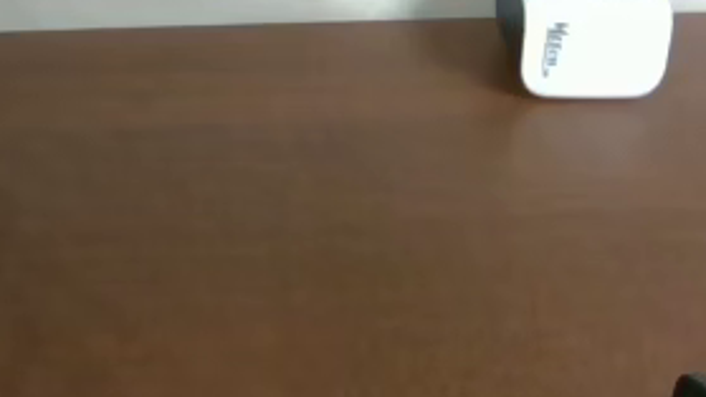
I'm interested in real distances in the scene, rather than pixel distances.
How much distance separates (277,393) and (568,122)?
276 mm

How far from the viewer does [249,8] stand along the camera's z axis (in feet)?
2.048

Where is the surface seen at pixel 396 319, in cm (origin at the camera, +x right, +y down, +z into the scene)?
(1.7, 5.1, 36.2)

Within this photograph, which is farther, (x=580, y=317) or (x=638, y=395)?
(x=580, y=317)

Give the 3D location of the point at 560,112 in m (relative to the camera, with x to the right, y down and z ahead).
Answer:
(0.127, -0.055, 0.525)

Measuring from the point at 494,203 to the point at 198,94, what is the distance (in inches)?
8.08

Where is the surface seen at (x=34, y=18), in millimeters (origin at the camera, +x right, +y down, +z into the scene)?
(-246, -138, 604)

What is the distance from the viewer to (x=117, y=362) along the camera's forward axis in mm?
329

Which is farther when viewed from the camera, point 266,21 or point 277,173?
point 266,21

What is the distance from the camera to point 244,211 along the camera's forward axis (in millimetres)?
420

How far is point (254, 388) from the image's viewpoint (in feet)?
1.066

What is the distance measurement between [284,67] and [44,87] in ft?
0.533

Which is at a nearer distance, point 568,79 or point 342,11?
point 568,79

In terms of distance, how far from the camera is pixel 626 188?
45.7cm

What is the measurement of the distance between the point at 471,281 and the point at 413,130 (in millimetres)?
139

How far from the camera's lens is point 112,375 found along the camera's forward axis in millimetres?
324

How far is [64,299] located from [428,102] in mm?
266

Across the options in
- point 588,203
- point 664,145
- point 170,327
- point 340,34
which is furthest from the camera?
point 340,34

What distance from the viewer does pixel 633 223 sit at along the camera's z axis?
431mm

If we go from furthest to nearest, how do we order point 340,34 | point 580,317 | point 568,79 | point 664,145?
point 340,34 > point 568,79 > point 664,145 > point 580,317

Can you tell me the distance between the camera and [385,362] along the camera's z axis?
34.0 cm

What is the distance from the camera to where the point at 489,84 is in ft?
1.810

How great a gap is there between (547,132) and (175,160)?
0.724 ft
